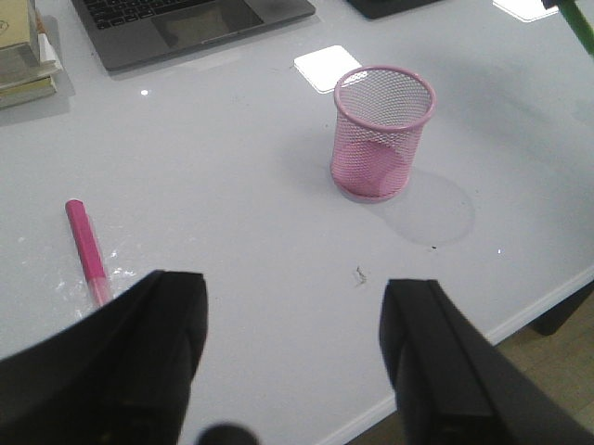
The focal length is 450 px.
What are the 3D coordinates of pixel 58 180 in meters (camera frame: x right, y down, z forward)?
(-0.242, -0.022, 0.463)

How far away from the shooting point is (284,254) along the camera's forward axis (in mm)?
412

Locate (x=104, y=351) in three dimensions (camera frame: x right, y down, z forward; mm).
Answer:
(-33, 25, 78)

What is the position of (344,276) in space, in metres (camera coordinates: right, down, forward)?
(0.041, 0.066, 0.399)

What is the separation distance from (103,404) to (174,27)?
624 millimetres

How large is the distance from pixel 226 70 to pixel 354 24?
0.666 ft

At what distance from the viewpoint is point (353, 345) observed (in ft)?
1.19

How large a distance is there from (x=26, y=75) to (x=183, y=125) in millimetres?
186

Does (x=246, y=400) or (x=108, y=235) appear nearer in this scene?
(x=246, y=400)

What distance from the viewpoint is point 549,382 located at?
41.62 inches

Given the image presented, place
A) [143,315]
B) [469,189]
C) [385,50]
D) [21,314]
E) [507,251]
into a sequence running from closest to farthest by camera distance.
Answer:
1. [143,315]
2. [21,314]
3. [507,251]
4. [469,189]
5. [385,50]

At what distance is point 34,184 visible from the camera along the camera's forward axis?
45.8 centimetres

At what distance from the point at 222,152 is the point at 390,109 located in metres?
0.18

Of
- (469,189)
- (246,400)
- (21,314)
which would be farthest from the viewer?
(469,189)

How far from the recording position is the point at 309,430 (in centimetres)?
32.3

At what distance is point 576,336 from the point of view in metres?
1.13

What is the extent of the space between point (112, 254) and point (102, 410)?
363mm

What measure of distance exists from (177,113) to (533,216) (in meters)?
0.39

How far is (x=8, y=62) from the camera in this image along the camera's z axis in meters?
0.50

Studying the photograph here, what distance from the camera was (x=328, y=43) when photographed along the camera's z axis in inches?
24.43

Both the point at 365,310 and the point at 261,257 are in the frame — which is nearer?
the point at 365,310

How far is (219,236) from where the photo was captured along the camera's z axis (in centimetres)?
42.3
